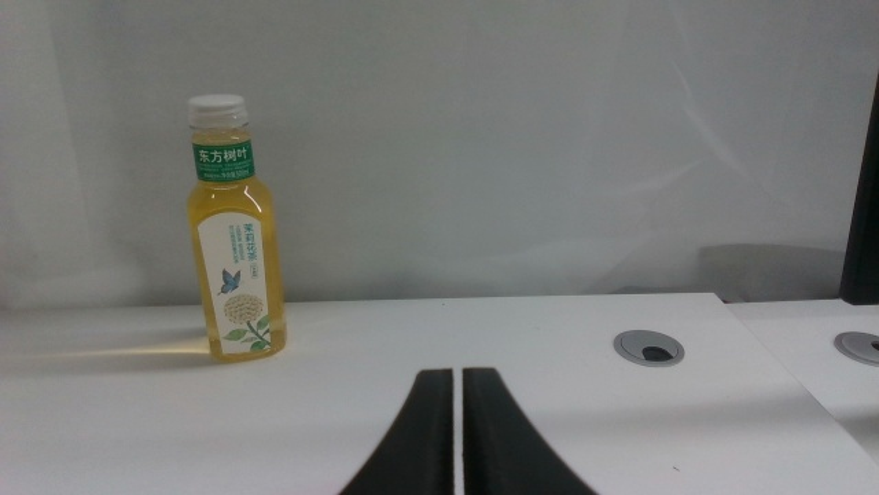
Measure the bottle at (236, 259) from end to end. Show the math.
Physical span ≈ 21.2 cm
Opposite edges: (215, 95), (250, 359)
Span in pixels = √((250 - 215)² + (359 - 95)²) = 266 px
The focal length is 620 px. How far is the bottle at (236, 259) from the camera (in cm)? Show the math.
Depth = focal length × physical span / span in pixels = 620 × 21.2 / 266 = 49.4 cm
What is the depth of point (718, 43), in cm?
57.3
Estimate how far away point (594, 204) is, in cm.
62.6
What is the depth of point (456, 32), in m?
0.541
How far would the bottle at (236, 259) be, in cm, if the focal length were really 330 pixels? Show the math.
Depth = focal length × physical span / span in pixels = 330 × 21.2 / 266 = 26.3 cm
